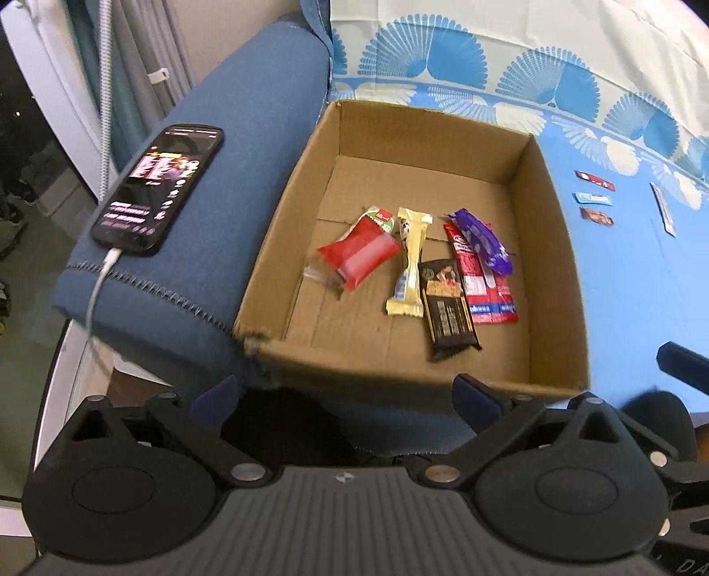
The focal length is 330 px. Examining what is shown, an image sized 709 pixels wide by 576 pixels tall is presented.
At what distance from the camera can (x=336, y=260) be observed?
319 millimetres

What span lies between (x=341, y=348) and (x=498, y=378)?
0.532 feet

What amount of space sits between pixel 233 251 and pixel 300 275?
3.93 inches

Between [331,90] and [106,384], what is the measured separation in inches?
38.63

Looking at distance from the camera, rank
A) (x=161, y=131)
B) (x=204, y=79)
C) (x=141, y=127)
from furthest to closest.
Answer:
(x=141, y=127)
(x=204, y=79)
(x=161, y=131)

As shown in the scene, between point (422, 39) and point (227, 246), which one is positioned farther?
point (422, 39)

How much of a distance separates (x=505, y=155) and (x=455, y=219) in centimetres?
13.0

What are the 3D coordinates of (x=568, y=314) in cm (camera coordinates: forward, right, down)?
(24.9, 20.0, 1.6)

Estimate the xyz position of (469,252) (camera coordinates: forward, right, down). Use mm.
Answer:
(365, 142, -52)

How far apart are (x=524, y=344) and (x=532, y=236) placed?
128 mm

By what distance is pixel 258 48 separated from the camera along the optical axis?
432 millimetres

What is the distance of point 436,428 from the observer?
1.027ft

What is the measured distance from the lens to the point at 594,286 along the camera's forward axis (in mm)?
383

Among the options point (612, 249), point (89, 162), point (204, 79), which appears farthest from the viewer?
point (89, 162)

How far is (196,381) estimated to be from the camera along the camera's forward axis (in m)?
0.28

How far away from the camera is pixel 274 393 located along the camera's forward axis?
313 mm

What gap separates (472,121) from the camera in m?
0.36

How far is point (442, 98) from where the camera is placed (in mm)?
574

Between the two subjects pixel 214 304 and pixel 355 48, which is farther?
pixel 355 48

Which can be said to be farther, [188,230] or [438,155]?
[438,155]

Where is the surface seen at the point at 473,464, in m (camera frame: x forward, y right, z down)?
(0.061, 0.027, 0.036)

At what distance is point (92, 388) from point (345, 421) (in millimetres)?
885

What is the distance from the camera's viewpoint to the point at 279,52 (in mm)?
429
